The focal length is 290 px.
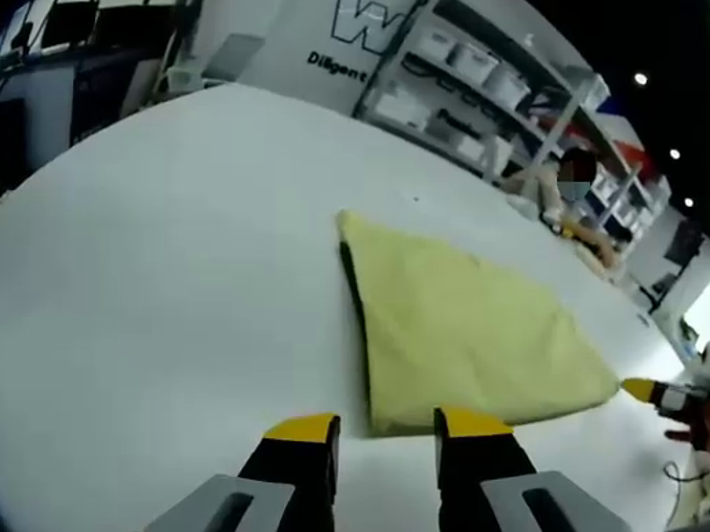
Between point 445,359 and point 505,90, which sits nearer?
point 445,359

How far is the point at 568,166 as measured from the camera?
1.201 metres

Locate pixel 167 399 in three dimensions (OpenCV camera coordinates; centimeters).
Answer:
(-8.9, 5.9, 10.5)

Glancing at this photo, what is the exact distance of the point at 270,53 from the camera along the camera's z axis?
6.098 ft

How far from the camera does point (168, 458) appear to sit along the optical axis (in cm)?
8.4

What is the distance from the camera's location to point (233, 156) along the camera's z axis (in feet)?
1.048

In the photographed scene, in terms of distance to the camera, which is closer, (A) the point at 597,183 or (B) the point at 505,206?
(B) the point at 505,206

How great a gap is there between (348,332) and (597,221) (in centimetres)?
377.2

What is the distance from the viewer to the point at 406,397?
15.2cm

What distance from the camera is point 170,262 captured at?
0.166 meters

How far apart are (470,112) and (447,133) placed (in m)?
0.326

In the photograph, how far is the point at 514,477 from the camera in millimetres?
52

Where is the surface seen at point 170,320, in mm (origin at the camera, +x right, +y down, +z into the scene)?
(-103, 28, 136)

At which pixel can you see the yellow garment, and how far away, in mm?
(473, 334), 225 mm

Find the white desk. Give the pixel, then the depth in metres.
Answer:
(148,294), 0.141 metres

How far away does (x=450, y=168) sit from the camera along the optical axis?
885mm

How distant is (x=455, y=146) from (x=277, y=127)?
2.140 metres

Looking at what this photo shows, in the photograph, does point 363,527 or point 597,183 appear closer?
point 363,527

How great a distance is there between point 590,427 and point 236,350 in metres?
0.315
